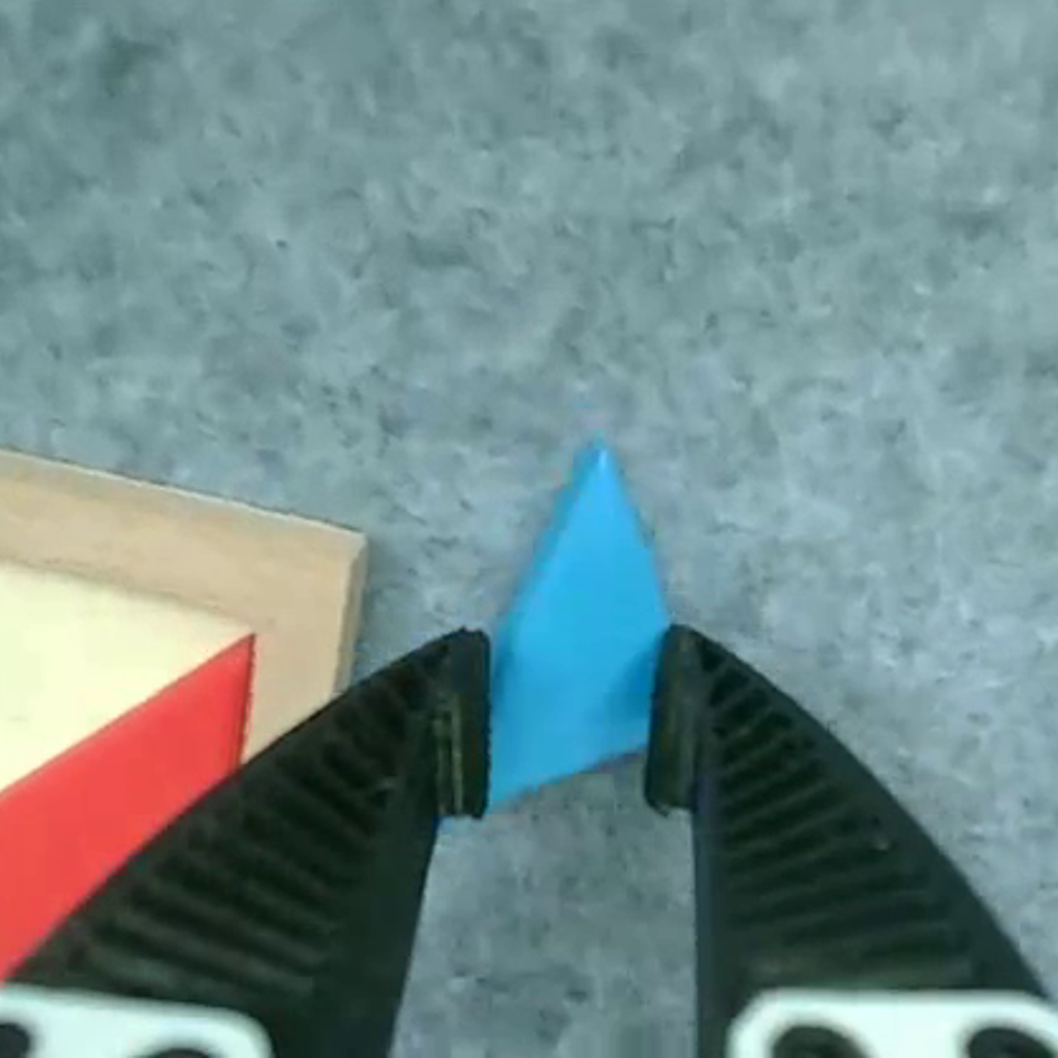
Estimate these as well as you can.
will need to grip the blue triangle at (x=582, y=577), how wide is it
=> 0.017 m.
